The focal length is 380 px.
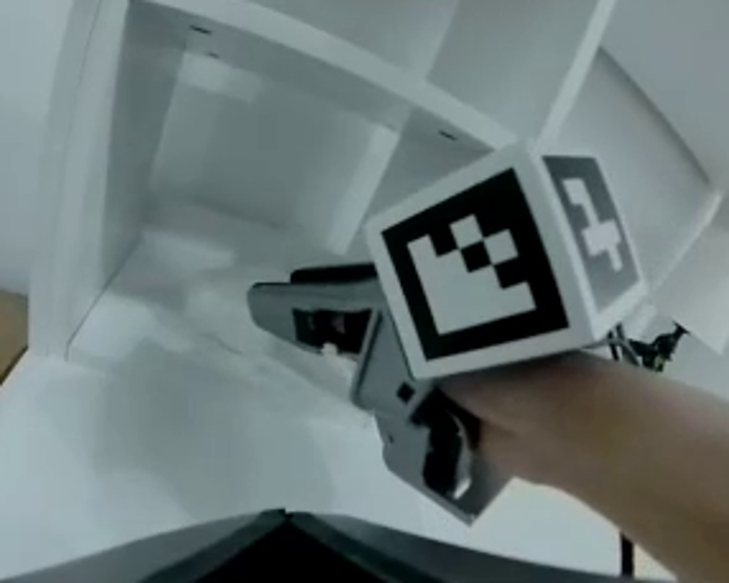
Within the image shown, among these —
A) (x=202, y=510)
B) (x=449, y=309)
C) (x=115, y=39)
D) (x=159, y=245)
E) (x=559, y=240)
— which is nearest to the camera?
(x=559, y=240)

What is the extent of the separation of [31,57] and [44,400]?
418 mm

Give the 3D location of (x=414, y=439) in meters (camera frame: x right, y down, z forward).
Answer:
(0.023, 0.065, 0.165)

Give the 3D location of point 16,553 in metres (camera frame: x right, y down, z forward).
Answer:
(-0.160, 0.126, 0.111)

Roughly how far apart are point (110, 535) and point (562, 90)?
15.08 inches

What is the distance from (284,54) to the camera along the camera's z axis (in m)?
0.211

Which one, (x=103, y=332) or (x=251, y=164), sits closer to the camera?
(x=103, y=332)

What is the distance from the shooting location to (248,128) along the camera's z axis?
0.423m

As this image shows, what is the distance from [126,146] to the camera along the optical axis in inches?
9.71

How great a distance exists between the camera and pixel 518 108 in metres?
0.275

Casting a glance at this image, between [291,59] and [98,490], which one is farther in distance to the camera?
[291,59]

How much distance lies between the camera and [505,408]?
0.143 m

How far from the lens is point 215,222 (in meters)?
0.448

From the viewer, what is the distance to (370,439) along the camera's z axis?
323 millimetres

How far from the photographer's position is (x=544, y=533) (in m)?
0.323

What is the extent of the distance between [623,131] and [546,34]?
1.376ft

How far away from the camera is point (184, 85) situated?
0.381 meters

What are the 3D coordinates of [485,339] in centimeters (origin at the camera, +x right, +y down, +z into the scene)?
(3.7, 1.4, 11.7)

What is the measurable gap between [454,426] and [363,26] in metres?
0.430

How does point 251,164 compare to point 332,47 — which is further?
point 251,164

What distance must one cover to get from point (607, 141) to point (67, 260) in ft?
2.350

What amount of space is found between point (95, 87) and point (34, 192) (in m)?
0.348

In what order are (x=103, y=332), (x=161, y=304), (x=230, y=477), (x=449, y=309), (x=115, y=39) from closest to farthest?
(x=449, y=309) < (x=115, y=39) < (x=230, y=477) < (x=103, y=332) < (x=161, y=304)
